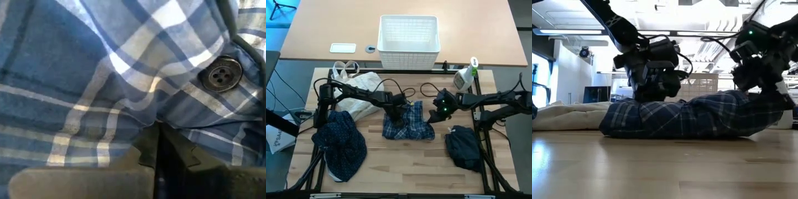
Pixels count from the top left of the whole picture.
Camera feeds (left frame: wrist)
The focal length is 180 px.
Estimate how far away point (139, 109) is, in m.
0.094
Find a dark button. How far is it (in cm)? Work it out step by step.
Pixel: (221, 74)
Edges: (207, 88), (238, 62)
Size in pixels = sqrt((238 - 207)**2 + (88 - 62)**2) = 40 px
True size ~ 2.2 cm
Depth = focal length * true size / size in pixels = 180 * 2.2 / 40 = 9.9 cm
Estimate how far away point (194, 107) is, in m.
0.108
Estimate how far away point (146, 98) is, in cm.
9.0
